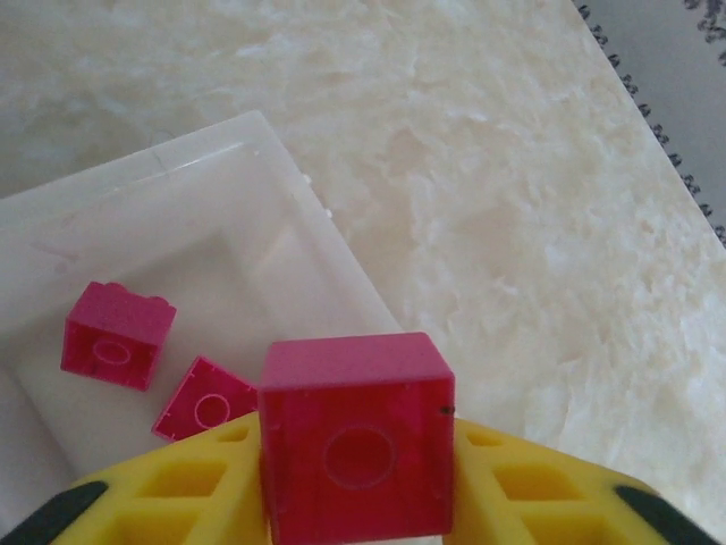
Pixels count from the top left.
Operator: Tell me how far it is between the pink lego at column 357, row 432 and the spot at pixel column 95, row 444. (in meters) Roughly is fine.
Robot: 0.14 meters
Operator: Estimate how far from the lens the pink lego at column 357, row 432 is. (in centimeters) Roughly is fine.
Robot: 7 centimeters
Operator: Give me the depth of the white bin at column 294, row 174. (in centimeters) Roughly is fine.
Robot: 15 centimeters
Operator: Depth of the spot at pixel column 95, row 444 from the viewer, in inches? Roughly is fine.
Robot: 7 inches
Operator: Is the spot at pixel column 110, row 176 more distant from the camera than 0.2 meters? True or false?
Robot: false
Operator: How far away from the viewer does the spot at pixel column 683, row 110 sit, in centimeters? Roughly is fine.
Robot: 42 centimeters
